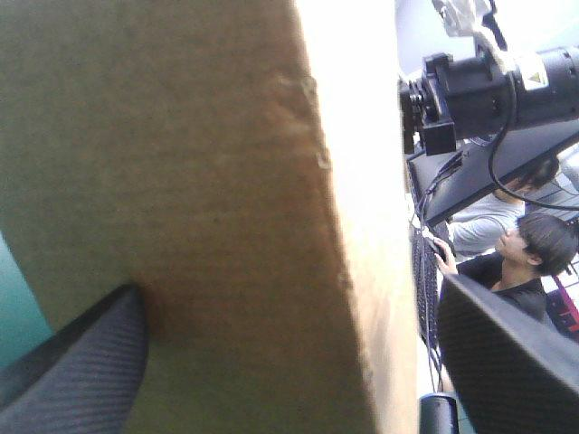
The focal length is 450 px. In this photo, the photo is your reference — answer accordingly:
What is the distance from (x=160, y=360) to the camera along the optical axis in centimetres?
12.7

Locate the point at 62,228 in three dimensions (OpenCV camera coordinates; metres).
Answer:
(-0.059, 0.009, 0.119)

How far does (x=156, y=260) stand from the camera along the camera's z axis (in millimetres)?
114

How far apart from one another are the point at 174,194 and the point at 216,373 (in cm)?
5.3

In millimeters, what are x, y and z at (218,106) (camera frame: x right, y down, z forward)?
(-14, -19, 93)

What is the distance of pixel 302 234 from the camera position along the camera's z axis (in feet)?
0.325

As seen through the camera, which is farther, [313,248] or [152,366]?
[152,366]

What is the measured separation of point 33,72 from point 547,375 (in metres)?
0.119

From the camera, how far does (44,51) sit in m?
0.100

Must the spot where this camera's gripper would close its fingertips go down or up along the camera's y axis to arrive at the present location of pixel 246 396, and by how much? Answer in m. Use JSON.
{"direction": "down", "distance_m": 0.024}

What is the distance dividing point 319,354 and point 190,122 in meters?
0.064

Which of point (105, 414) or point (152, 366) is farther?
point (152, 366)

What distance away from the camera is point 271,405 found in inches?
4.78

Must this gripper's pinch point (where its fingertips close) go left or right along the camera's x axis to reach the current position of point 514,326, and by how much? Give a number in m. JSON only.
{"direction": "right", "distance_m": 0.043}

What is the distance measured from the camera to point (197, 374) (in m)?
0.125

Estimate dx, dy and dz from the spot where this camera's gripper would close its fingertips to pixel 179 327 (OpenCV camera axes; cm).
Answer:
(-3.0, 0.4, 0.1)

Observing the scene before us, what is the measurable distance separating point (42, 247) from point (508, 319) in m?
0.117

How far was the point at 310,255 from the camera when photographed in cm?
10.0

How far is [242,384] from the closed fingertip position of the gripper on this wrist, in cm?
2.4

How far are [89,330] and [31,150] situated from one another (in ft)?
0.162

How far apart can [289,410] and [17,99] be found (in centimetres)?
10.4

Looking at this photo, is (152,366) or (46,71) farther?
(152,366)

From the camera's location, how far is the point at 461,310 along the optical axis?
104mm

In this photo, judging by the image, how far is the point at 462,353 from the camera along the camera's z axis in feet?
0.345

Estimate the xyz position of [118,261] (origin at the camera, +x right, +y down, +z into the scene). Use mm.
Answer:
(-44, 18, 118)
